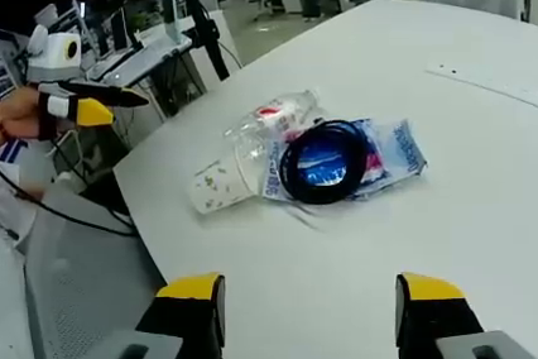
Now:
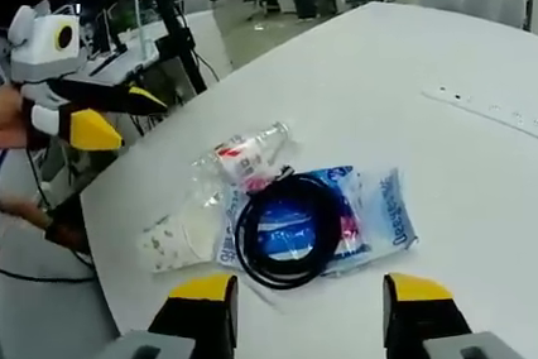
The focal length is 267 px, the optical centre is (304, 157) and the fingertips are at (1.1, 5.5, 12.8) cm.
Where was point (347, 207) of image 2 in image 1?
[371, 145]
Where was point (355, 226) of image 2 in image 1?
[378, 160]
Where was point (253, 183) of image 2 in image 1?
[290, 135]
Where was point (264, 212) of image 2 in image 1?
[302, 154]
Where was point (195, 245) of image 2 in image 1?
[247, 179]
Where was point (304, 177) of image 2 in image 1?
[336, 123]
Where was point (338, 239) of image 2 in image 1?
[364, 171]
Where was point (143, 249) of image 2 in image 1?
[195, 190]
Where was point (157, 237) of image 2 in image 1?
[210, 175]
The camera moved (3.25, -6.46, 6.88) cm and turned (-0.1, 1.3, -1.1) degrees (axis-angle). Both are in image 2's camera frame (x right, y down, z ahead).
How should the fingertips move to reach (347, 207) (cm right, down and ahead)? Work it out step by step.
Match in image 1: (371, 145)
Lens distortion: small
With the camera's turn undone = (371, 145) rotated by (0.1, -1.3, 1.1) degrees = (365, 146)
Shift in y = 146 - 207 = -61 px
Pixels from centre = 146 - 157 = -11 px
Depth = (focal length × move down - pixels from centre × move ahead) / shift = (267 × (-6.46) - (-11) × 6.88) / (-61) = (-1724.82 - (-75.68)) / (-61) = -1649.14 / (-61) = 27.0 cm
Right of the camera ≈ 4.4 cm
Down from the camera ≈ 5.2 cm
Offset = (right, down, depth) - fingertips = (4.4, 5.2, 27.0) - (1.1, 5.5, 12.8) = (3.3, -0.3, 14.2) cm
Would closing now pinch that exact spot? no
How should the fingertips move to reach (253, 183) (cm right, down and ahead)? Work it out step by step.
Match in image 1: (290, 135)
Lens distortion: small
With the camera's turn undone = (290, 135) rotated by (0.1, -1.3, 1.1) degrees = (284, 134)
Shift in y = 134 - 183 = -49 px
Pixels from centre = 134 - 157 = -23 px
Depth = (focal length × move down - pixels from centre × move ahead) / shift = (267 × (-6.46) - (-23) × 6.88) / (-49) = (-1724.82 - (-158.24)) / (-49) = -1566.58 / (-49) = 32.0 cm
Right of the camera ≈ -6.3 cm
Down from the camera ≈ 3.3 cm
Offset = (right, down, depth) - fingertips = (-6.3, 3.3, 32.0) - (1.1, 5.5, 12.8) = (-7.4, -2.2, 19.2) cm
Would closing now pinch that exact spot? no
